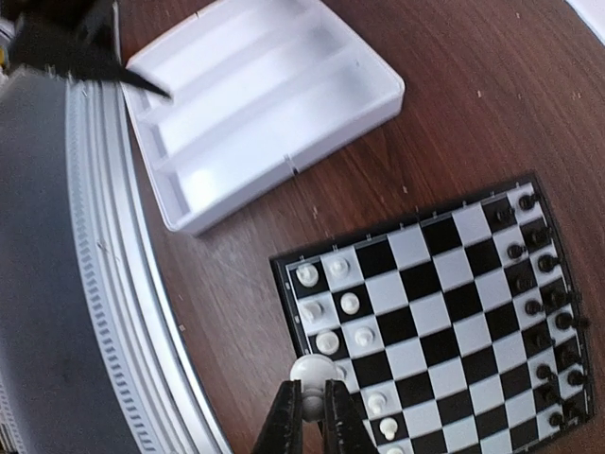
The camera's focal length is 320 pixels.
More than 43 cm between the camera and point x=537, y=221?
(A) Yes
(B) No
B
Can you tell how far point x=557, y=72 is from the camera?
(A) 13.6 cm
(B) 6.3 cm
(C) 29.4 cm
C
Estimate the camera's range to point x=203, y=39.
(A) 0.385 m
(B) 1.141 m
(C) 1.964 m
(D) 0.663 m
A
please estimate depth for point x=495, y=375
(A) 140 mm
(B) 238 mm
B
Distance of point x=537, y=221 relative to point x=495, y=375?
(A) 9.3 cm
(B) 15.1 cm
B
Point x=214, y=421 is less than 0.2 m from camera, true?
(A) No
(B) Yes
A
